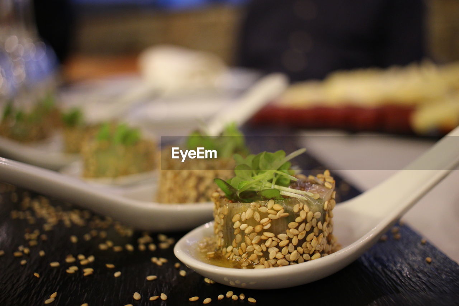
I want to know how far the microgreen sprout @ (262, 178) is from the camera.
19.6 cm
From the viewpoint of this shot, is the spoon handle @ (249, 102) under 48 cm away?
Yes
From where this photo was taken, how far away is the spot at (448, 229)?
23.3 cm
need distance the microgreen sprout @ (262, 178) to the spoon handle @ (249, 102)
12.6 cm
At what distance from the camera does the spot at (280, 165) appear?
19.8 cm
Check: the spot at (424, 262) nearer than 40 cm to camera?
Yes
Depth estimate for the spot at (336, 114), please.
37.5 cm
